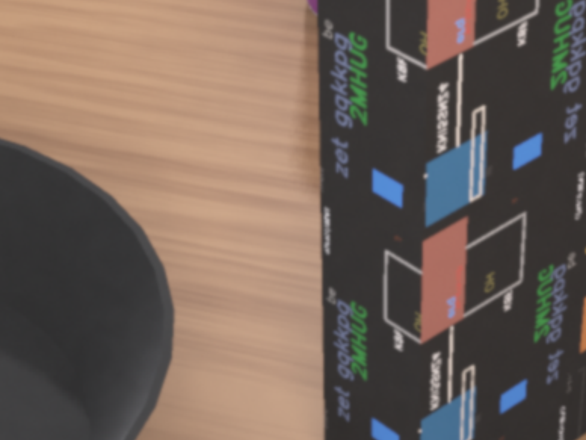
<question>How far does the camera sit from pixel (x=361, y=132) (cm)? Roughly is fine. Tell me briefly.</question>
<answer>Roughly 47 cm from the viewpoint.</answer>
<question>How far do you reckon pixel (x=361, y=132) is from the box at pixel (x=479, y=182) (cm)? Roughly is fine. Tell me briefly.</question>
<answer>I get 3 cm.</answer>
<question>Would you say pixel (x=47, y=118) is behind pixel (x=354, y=141), depth-wise, from the camera's view?</question>
<answer>Yes.</answer>
<question>How far off is pixel (x=382, y=268) from whoever took this picture (cm)? Roughly is fine. Tell me briefly.</question>
<answer>Depth: 49 cm.</answer>
<question>Is the distance from the camera to the box at pixel (x=479, y=182) smaller than the distance from the camera to pixel (x=88, y=331)?</question>
<answer>Yes.</answer>
<question>Estimate depth: pixel (x=357, y=112). In cm, please. Roughly is fine. Tell me briefly.</question>
<answer>I'd say 47 cm.</answer>
